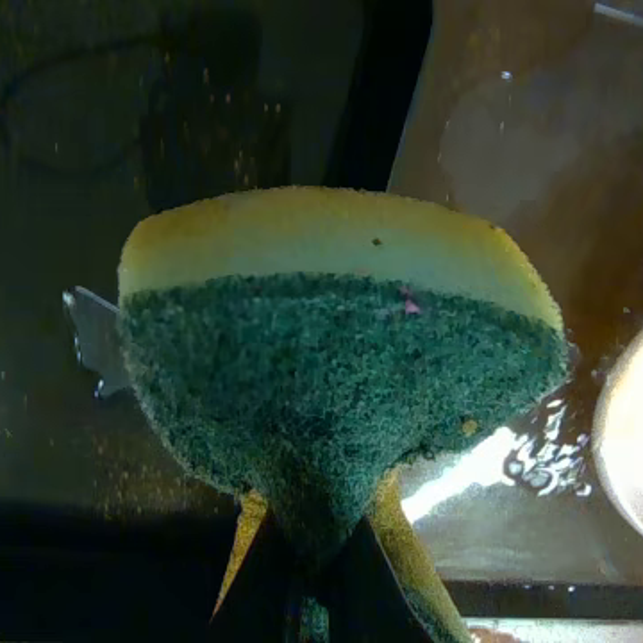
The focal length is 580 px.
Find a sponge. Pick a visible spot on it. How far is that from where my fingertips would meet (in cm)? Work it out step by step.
Where the fingertips would meet: pixel (316, 528), depth ≈ 9.5 cm
Sponge: pixel (329, 349), depth ≈ 7.4 cm
Forward = object depth − fingertip depth = 7.4 − 9.5 = -2.1 cm
Right of the fingertips ≈ 0.2 cm
Down from the fingertips ≈ -3.0 cm
Total distance = √(forward² + right² + down²) = √((-2.1)² + 0.2² + (-3.0)²) = 3.7 cm
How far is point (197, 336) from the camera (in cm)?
7.5
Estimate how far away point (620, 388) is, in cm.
26.8
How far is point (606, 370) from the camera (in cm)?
26.8
